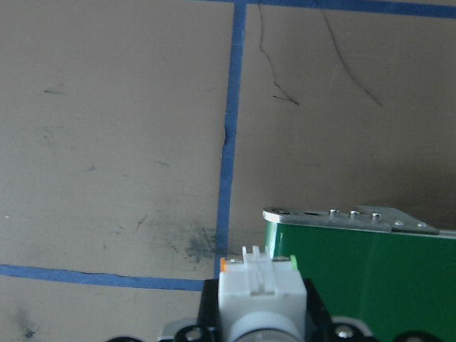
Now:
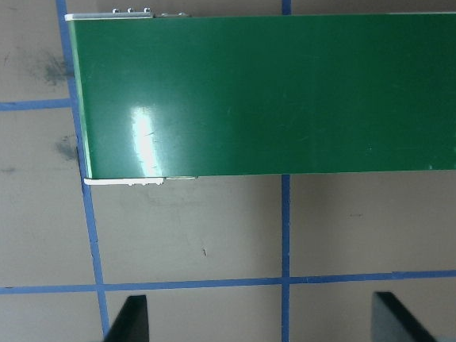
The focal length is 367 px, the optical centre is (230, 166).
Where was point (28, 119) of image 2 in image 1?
[152, 301]
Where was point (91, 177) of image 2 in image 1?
out of view
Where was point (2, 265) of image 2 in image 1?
out of view
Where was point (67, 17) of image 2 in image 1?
[268, 215]
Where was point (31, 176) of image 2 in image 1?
out of view
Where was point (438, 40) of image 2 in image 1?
out of view
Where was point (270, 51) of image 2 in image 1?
out of view
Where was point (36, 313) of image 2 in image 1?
out of view
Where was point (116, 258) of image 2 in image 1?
out of view
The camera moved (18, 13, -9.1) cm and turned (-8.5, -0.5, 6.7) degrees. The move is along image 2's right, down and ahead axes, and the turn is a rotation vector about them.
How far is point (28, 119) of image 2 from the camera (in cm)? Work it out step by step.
Same point in image 1: (152, 301)
Lens distortion: small
Without the rotation = (152, 301) rotated by (8.5, 0.5, -6.7) degrees = (171, 249)
Shift in x = 171 − 28 = 143 px
Pixels from centre = 171 − 230 = -59 px
Depth = (focal length × move right − pixels from centre × move ahead) / shift = (367 × 18 − (-59) × (-9.1)) / 143 = (6606 − 536.9) / 143 = 6069.1 / 143 = 42.4 cm
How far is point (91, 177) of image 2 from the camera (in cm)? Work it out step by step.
Same point in image 1: out of view, so can't triangulate
Depth by eye ≈ 36.8 cm
